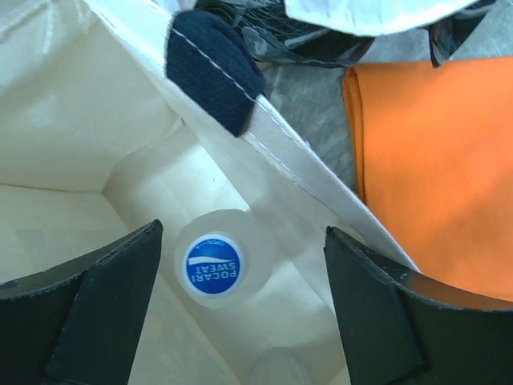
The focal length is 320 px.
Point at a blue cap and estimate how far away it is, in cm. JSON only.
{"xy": [212, 261], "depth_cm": 15.0}
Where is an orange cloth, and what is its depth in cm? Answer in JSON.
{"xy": [431, 130], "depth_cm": 32.5}
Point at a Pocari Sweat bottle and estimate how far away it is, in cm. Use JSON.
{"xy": [225, 250], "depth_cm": 15.1}
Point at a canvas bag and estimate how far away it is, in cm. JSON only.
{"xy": [109, 151], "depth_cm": 27.8}
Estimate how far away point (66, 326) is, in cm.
7.3
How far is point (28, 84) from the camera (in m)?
0.156
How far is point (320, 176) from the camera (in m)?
0.098
